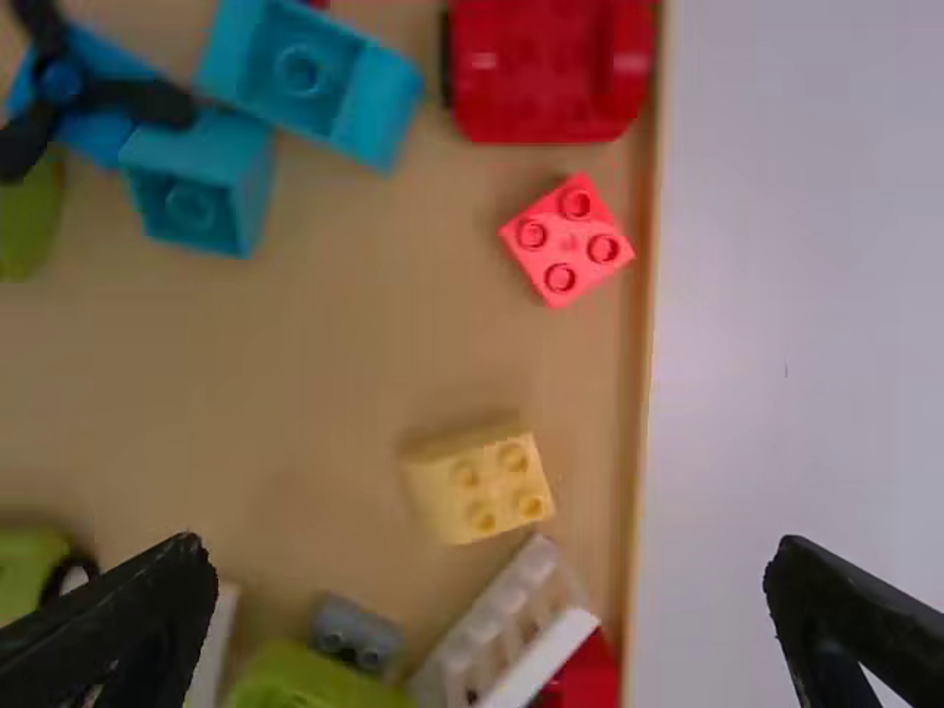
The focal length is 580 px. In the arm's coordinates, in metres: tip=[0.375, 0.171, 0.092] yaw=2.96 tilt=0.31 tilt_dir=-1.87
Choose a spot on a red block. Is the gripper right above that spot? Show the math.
Red block: pixel (570, 239)
Going straight down, the gripper lands at: (475, 407)
Error right in the picture ≈ 0.030 m
Error up in the picture ≈ 0.058 m
Picture right, in the arm's axes = (cos(yaw), sin(yaw)) = (cos(2.96), sin(2.96)) = (-0.984, 0.181)
Picture up, in the arm's axes = (-sin(yaw), cos(yaw)) = (-0.181, -0.984)
Move = error right · picture right + error up · picture up = 0.030 · (-0.984, 0.181) + 0.058 · (-0.181, -0.984) = (-0.040, -0.052) m
New position = tip + move = (0.375, 0.171) + (-0.040, -0.052) = (0.335, 0.119) m
Length of the move = √((-0.040)² + (-0.052)²) = 0.066 m
Lined up (within 0.02 m)? 0.066 ≥ 0.02, so no
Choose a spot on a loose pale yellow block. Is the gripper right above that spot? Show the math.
Loose pale yellow block: pixel (481, 483)
Going straight down, the gripper lands at: (475, 407)
Error right in the picture ≈ 0.002 m
Error up in the picture ≈ -0.022 m
Picture right, in the arm's axes = (cos(yaw), sin(yaw)) = (cos(2.96), sin(2.96)) = (-0.984, 0.181)
Picture up, in the arm's axes = (-sin(yaw), cos(yaw)) = (-0.181, -0.984)
Move = error right · picture right + error up · picture up = 0.002 · (-0.984, 0.181) + (-0.022) · (-0.181, -0.984) = (0.002, 0.022) m
New position = tip + move = (0.375, 0.171) + (0.002, 0.022) = (0.377, 0.193) m
Length of the move = √(0.002² + 0.022²) = 0.022 m
Lined up (within 0.02 m)? 0.022 ≥ 0.02, so no
